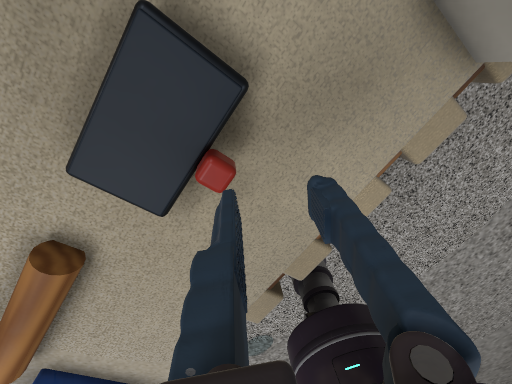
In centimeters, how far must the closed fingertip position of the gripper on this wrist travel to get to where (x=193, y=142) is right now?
8.2

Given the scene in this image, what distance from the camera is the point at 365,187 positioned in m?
0.353

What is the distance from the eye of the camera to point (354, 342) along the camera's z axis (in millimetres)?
518

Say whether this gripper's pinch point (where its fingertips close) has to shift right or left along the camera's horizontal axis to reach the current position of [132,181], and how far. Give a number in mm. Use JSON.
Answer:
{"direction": "left", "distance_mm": 112}

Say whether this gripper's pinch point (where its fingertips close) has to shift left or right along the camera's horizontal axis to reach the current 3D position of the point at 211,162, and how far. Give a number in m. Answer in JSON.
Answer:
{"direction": "left", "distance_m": 0.027}

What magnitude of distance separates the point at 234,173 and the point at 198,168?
0.117ft

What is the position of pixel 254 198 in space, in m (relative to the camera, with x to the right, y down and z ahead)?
(-0.002, 0.009, 0.334)

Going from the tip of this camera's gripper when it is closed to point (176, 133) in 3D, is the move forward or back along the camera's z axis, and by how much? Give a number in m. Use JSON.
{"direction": "forward", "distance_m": 0.022}

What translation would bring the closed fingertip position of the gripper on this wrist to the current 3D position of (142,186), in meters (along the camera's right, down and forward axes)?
(-0.104, -0.018, 0.042)

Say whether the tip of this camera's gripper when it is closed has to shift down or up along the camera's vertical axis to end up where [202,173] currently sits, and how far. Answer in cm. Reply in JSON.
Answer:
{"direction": "up", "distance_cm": 3.0}

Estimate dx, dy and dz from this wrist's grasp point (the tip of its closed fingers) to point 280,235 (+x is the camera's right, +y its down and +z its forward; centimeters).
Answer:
(5.4, 5.6, 16.8)

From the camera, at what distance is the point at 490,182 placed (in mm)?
1390

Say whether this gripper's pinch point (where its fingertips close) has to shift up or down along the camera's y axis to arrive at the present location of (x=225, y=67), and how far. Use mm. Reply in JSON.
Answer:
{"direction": "up", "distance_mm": 124}

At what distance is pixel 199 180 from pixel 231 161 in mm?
39

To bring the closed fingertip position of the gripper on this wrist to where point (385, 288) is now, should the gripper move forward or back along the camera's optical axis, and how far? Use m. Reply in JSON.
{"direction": "back", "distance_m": 0.105}

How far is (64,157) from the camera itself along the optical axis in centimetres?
27.7

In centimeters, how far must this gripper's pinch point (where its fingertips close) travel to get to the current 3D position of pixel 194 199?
13.9

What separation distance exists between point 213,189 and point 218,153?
1.45 inches

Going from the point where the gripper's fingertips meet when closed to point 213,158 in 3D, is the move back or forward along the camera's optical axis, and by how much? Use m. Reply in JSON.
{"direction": "forward", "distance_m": 0.022}

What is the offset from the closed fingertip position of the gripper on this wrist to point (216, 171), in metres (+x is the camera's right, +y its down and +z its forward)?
(-0.023, -0.032, 0.025)
